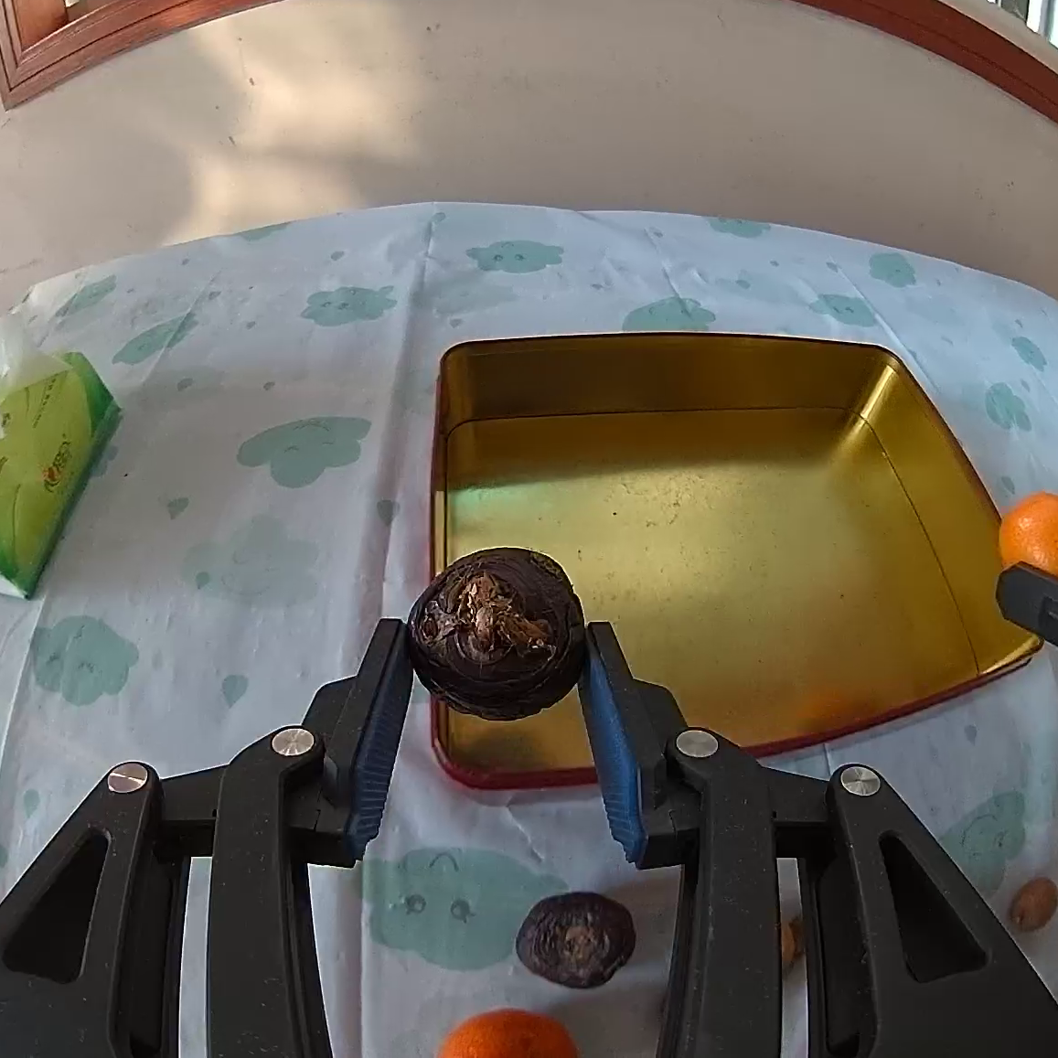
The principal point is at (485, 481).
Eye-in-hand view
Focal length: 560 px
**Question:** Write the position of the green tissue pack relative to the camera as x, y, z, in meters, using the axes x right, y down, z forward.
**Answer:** (-0.241, -0.036, 0.222)

